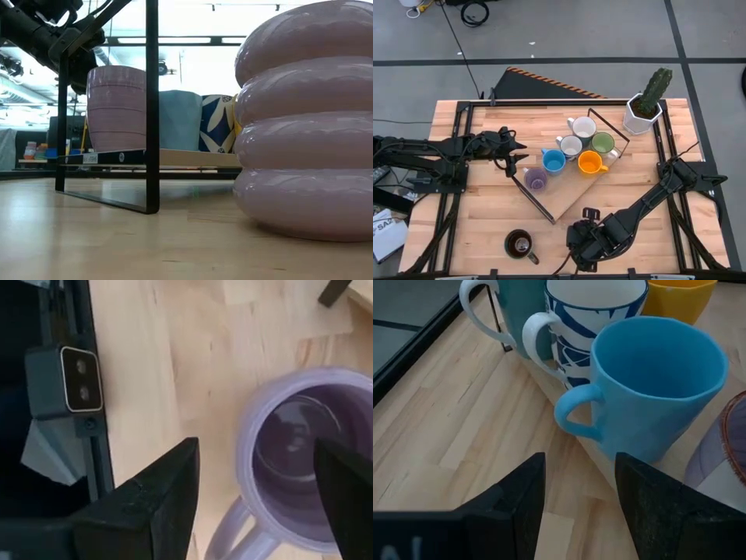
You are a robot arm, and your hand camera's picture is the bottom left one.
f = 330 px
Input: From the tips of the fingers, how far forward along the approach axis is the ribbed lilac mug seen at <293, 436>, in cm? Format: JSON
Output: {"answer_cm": 12.1}
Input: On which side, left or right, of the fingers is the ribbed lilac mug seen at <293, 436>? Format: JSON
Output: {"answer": "right"}
